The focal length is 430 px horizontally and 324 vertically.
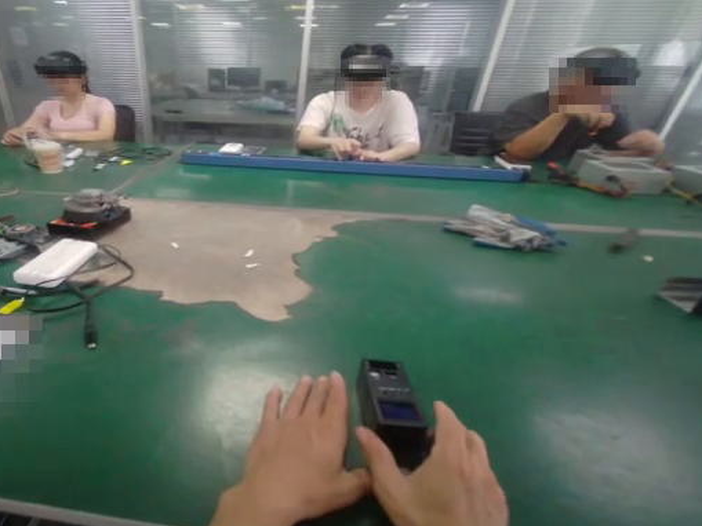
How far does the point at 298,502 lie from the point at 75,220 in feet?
2.411

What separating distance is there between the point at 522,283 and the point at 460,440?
501 mm

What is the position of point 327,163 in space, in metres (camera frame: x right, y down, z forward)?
(-0.083, -0.449, 1.435)

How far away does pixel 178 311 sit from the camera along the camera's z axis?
23.51 inches

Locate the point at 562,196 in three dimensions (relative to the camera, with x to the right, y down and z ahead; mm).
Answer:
(664, -305, 1593)

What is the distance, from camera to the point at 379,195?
1658 millimetres

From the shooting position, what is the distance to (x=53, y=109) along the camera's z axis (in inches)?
76.31

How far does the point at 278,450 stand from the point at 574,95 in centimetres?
218.0

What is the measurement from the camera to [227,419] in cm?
44.2

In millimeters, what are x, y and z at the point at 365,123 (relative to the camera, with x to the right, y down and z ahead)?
(62, -826, 1895)

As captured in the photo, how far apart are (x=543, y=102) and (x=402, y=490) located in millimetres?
2097

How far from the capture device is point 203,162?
138.2cm

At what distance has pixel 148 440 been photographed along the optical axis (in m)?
0.408

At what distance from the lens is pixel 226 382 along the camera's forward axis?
19.13 inches

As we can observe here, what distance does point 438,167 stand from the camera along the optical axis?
5.122ft

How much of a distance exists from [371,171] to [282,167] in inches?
12.60

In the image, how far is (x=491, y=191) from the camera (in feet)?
5.449

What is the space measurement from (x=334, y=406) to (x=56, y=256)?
534 millimetres
